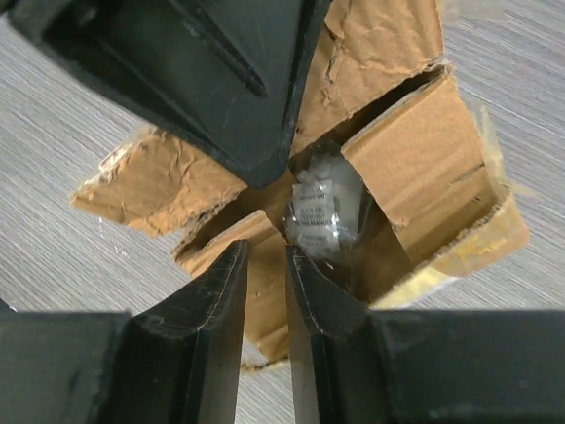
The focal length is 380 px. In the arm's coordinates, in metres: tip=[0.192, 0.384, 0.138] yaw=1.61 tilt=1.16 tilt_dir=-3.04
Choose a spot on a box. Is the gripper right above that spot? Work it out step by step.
Box: pixel (381, 93)
Going straight down, the gripper lands at: (264, 256)
Gap right in the picture ≈ 0.042 m
Gap up in the picture ≈ 0.042 m
Picture right, in the arm's axes = (cos(yaw), sin(yaw)) = (cos(1.61), sin(1.61)) = (-0.039, 0.999)
Picture up, in the arm's axes = (-sin(yaw), cos(yaw)) = (-0.999, -0.039)
Move = gap right × picture right + gap up × picture up = 0.042 × (-0.039, 0.999) + 0.042 × (-0.999, -0.039) = (-0.044, 0.040) m
New position = tip + move = (0.192, 0.384) + (-0.044, 0.040) = (0.148, 0.424) m
Length of the move = √((-0.044)² + 0.040²) = 0.059 m
Lined up (within 0.02 m)? 0.059 ≥ 0.02, so no
